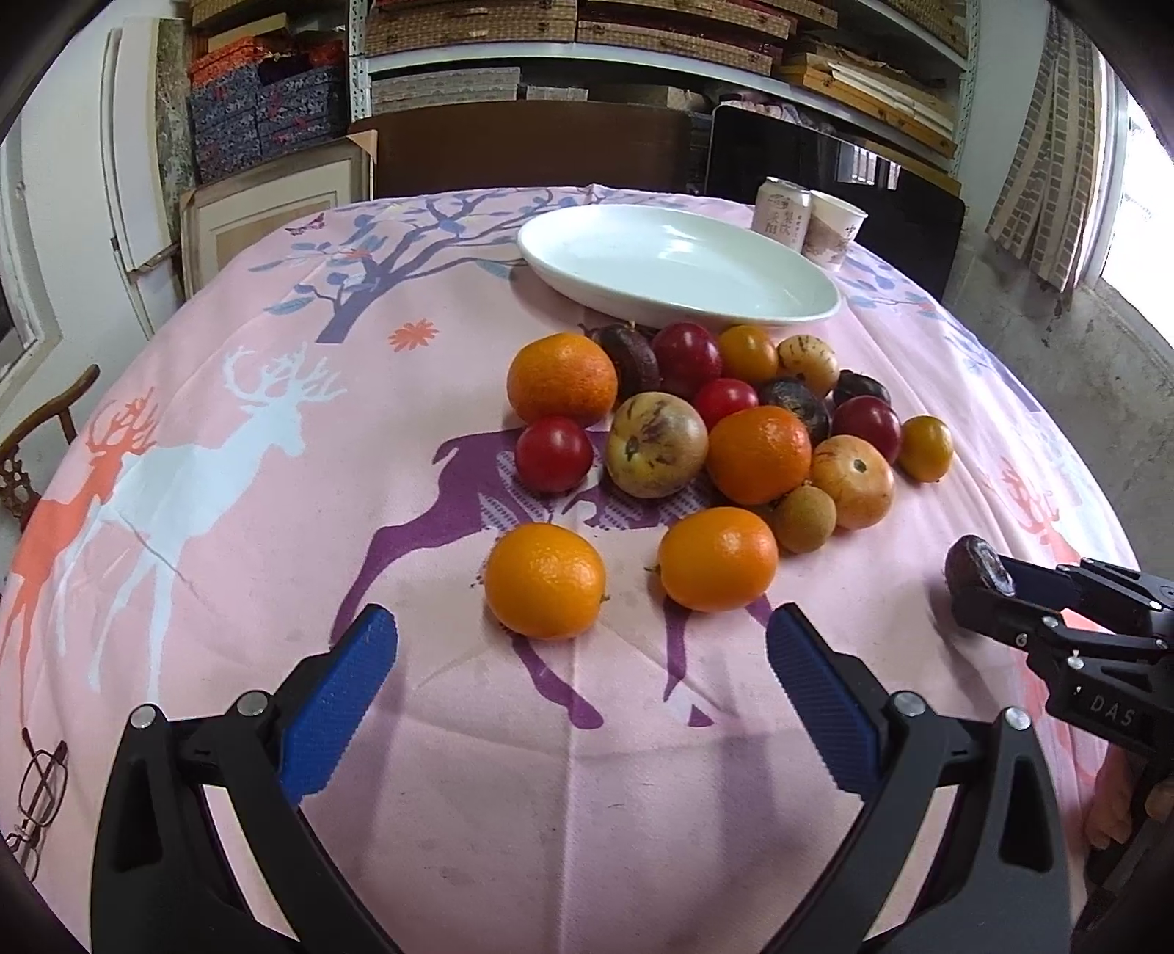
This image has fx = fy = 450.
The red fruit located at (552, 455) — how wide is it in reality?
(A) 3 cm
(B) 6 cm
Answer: (A)
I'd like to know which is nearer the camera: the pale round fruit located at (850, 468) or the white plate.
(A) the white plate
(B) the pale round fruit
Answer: (B)
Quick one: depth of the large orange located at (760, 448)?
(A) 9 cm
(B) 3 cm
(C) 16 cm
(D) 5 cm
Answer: (C)
